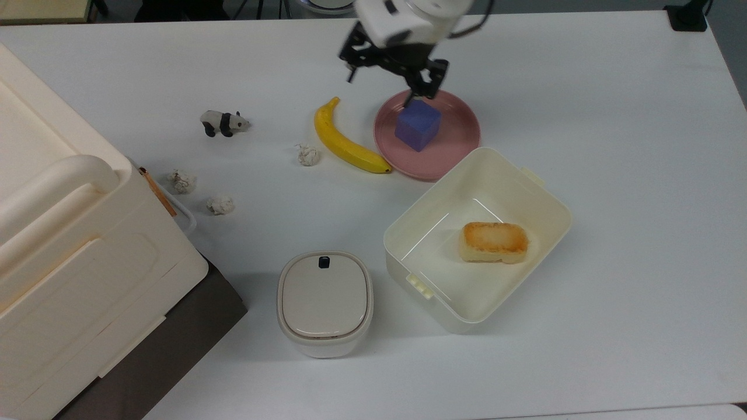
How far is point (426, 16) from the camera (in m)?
0.587
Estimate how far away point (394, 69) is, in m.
0.725
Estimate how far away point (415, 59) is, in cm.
66.6
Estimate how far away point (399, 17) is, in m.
0.584
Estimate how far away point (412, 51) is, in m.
0.650
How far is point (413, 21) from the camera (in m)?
0.584
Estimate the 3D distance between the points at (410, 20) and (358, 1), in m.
0.065
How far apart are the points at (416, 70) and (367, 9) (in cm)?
15.0
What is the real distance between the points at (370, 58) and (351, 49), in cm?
3.0
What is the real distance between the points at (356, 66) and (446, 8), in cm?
19.5
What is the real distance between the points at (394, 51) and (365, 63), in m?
0.074
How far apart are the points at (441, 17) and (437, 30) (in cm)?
2.2
